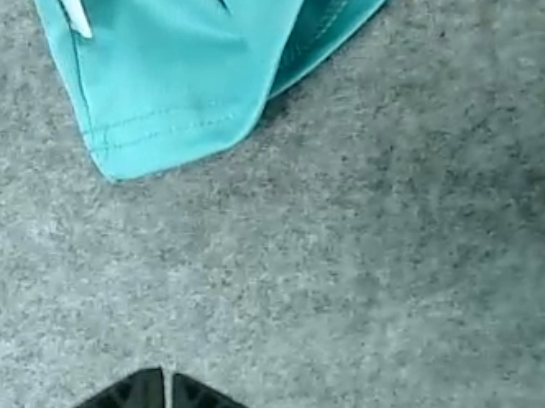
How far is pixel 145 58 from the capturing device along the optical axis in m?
0.227

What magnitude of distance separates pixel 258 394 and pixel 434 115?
10.0 centimetres

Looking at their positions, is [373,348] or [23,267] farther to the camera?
[23,267]

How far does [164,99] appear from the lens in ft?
0.727

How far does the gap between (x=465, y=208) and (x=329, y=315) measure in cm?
5.1

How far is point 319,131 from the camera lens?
232 mm

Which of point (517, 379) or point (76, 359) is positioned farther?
point (76, 359)

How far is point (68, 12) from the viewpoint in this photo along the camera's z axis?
22.5cm

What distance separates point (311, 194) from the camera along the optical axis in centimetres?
23.1

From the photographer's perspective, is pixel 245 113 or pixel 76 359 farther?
pixel 76 359

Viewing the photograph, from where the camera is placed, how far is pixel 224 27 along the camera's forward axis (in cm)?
22.8

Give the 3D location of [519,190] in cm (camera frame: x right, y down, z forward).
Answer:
(7.1, -0.3, 22.2)

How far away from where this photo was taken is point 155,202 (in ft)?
0.786

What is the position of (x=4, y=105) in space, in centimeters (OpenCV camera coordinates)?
(-9.2, -3.4, 25.1)

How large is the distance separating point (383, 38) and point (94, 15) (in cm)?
8.8

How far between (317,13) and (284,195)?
2.14 inches

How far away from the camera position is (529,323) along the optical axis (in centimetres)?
21.8

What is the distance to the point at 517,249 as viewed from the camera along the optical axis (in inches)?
8.68

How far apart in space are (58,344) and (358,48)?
136 millimetres

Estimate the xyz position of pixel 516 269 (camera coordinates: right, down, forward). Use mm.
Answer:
(70, 19, 220)

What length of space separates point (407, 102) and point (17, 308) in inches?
5.66
